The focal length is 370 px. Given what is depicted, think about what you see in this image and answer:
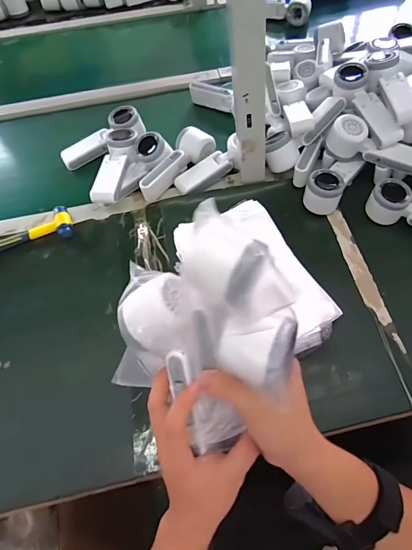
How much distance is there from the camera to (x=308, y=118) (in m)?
0.584

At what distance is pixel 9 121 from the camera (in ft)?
6.113

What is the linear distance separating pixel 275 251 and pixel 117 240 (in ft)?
0.876

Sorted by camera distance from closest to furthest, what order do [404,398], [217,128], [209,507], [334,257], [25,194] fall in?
[209,507]
[404,398]
[334,257]
[217,128]
[25,194]

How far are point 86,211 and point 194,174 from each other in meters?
0.198

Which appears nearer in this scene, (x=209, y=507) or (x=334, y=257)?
(x=209, y=507)

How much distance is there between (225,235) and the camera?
0.300 metres

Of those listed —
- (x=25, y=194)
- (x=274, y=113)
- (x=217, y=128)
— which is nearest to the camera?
(x=274, y=113)

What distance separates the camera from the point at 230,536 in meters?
0.590

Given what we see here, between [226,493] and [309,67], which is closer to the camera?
[226,493]

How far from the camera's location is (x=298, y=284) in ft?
1.675

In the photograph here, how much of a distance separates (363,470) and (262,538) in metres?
0.334

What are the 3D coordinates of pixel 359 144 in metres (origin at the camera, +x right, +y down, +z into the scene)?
(0.254, -0.216, 0.582)

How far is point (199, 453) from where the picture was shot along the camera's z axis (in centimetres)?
34.5

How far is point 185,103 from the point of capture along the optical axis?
80.4 cm

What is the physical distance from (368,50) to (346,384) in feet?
2.086

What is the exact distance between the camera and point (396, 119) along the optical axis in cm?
54.3

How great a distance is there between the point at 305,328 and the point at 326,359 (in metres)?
0.059

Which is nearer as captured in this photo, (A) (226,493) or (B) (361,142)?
(A) (226,493)

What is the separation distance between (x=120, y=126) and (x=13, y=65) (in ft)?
4.677

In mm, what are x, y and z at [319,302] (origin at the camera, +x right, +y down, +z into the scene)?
(152, 36, 485)

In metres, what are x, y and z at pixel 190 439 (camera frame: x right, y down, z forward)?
(-0.012, 0.145, 0.341)

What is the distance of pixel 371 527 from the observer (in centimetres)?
31.7
